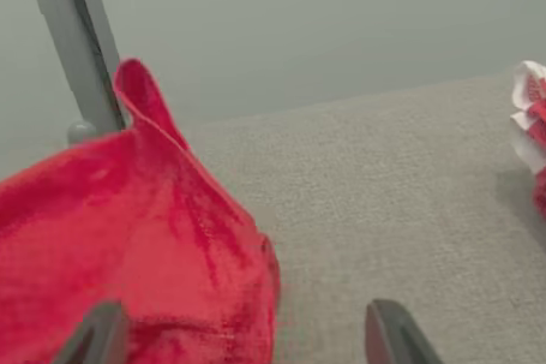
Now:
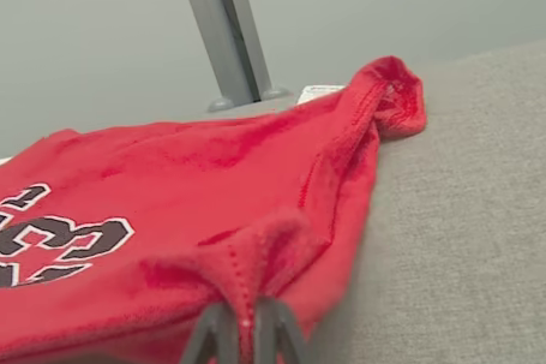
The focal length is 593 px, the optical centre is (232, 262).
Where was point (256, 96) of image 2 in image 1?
[120, 122]
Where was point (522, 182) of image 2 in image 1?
[352, 259]
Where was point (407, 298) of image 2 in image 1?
out of view
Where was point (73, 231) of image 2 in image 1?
out of view
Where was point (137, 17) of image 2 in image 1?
out of view
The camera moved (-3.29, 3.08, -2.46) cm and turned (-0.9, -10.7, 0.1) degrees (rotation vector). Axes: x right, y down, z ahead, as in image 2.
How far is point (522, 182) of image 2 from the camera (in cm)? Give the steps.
Match in image 1: (352, 259)
Lens distortion: small
With the camera's turn undone = (352, 259) rotated by (0.9, 10.7, -0.1) degrees = (473, 249)
Disparity in y = 249 − 182 = 67 px
Pixels from centre = 249 − 262 = -13 px
Depth = (focal length × move down − pixels from centre × move ahead) ÷ disparity = (593 × 3.08 − (-13) × (-2.46)) ÷ 67 = (1826.44 − 31.98) ÷ 67 = 1794.46 ÷ 67 = 26.8 cm
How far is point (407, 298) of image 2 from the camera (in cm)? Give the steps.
Match in image 1: out of view, so can't triangulate
Depth by eye ≈ 22.7 cm
